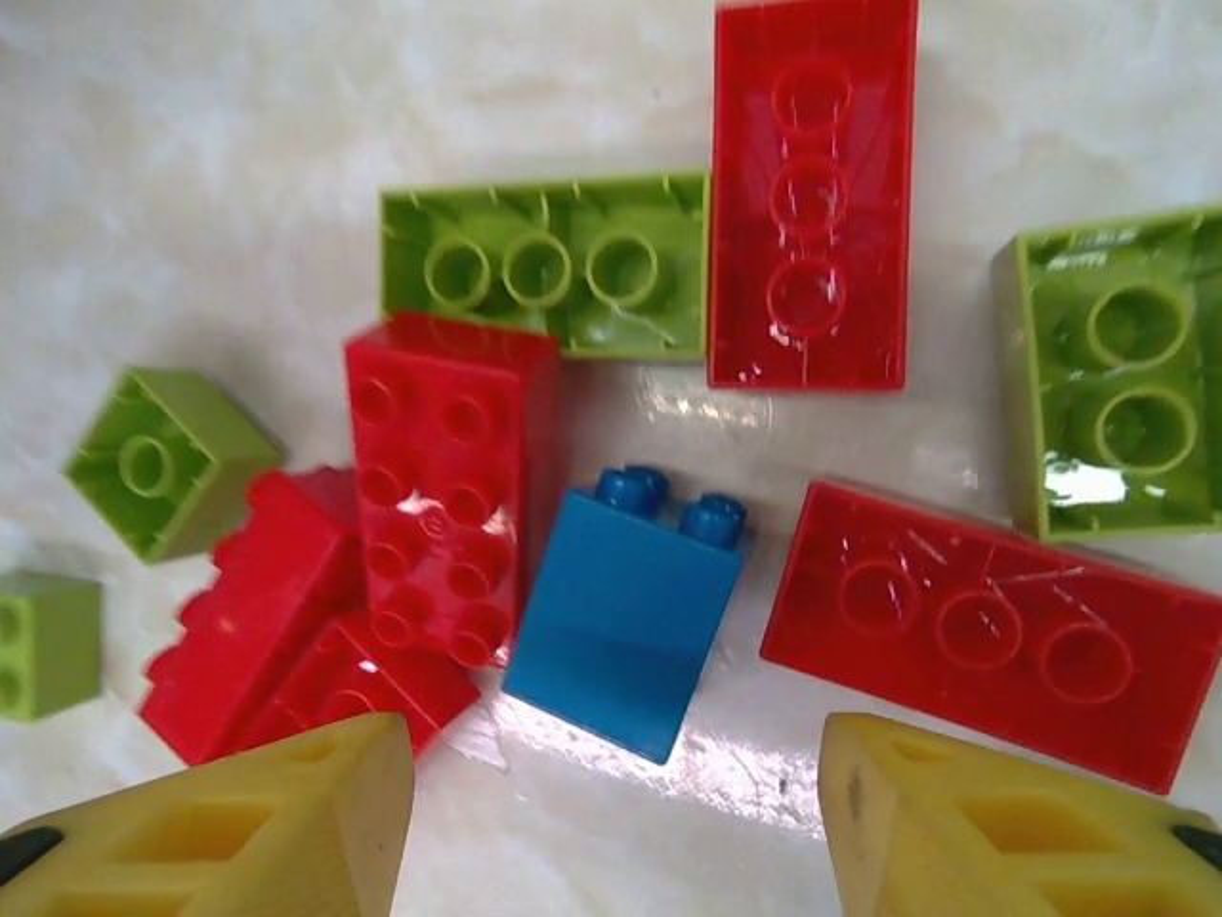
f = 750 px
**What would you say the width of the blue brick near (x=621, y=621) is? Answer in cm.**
3.1 cm

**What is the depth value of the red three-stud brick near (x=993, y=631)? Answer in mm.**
120 mm

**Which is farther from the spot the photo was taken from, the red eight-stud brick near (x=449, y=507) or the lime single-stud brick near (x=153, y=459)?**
the lime single-stud brick

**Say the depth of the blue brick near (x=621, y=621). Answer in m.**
0.126 m

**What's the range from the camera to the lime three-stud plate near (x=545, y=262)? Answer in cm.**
14.2 cm

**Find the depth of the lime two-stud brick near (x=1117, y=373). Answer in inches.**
4.6 in

